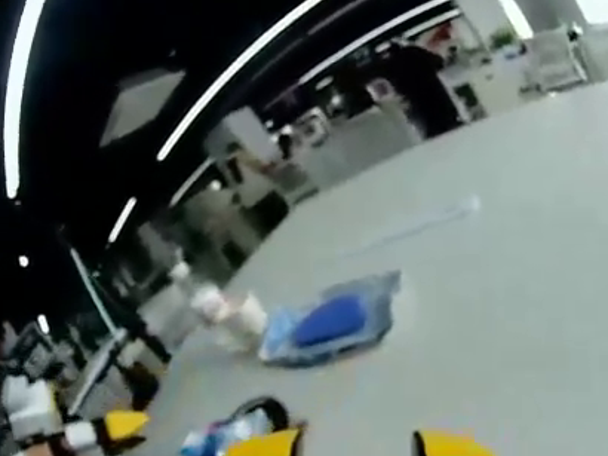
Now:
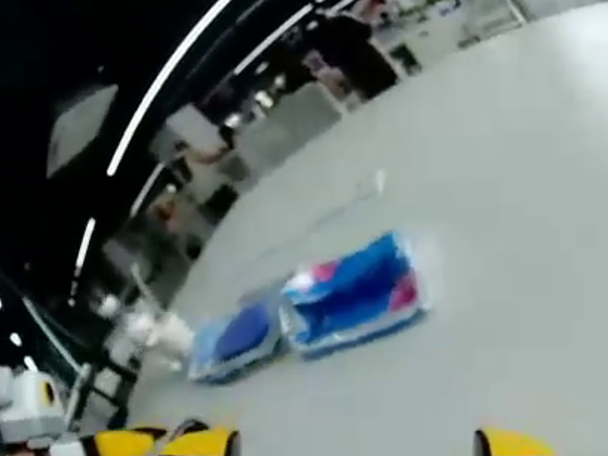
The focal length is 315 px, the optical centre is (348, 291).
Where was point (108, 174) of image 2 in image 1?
[158, 159]
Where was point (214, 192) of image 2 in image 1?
[262, 197]
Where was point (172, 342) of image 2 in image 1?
[247, 319]
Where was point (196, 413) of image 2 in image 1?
[262, 394]
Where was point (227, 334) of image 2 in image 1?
[309, 321]
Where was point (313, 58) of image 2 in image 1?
[379, 83]
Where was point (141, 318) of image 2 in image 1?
[209, 291]
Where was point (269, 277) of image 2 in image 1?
[355, 275]
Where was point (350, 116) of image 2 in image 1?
[421, 146]
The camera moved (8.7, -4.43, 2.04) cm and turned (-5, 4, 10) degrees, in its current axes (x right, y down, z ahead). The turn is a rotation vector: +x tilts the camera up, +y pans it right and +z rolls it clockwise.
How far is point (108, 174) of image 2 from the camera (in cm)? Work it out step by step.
Same point in image 1: (158, 159)
Lens distortion: too large to triangulate
Depth ≈ 354.5 cm
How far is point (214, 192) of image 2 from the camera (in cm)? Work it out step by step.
Same point in image 1: (262, 197)
Lens distortion: too large to triangulate
Depth ≈ 308.1 cm
